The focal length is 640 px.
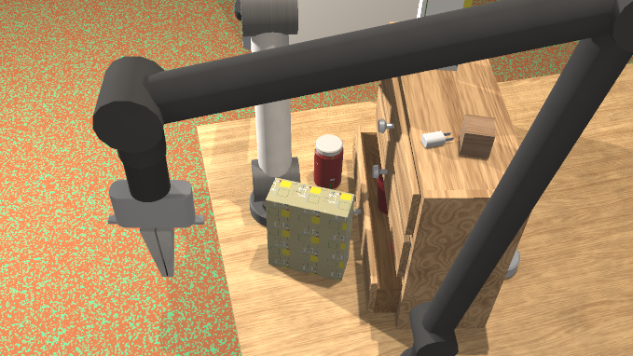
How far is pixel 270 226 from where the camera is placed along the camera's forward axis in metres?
1.248

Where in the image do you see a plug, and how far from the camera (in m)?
(435, 139), 1.038 m

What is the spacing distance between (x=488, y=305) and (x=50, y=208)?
5.745 ft

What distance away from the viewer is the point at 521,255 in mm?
1370

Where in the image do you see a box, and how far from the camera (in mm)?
[309,227], 1219 mm

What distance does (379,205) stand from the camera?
1413 mm

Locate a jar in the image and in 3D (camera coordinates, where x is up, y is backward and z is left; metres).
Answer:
(328, 161), at (0.036, -1.421, -0.027)

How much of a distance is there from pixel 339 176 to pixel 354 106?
0.304 m

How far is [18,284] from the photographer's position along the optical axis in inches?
83.46

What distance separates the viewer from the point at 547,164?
0.749 metres

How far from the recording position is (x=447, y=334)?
1015 mm

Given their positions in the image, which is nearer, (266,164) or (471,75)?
(471,75)

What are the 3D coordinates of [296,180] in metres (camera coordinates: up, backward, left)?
(-0.005, -1.340, 0.041)

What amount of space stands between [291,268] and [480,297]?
39.0 centimetres

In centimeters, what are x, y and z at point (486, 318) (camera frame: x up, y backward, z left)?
(-26.8, -121.6, -32.5)

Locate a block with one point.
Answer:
[476,136]

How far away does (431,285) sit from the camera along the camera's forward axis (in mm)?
1133

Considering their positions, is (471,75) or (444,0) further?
(471,75)

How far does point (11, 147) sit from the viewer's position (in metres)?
2.576

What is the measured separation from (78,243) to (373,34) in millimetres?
1880

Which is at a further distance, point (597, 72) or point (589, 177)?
point (589, 177)
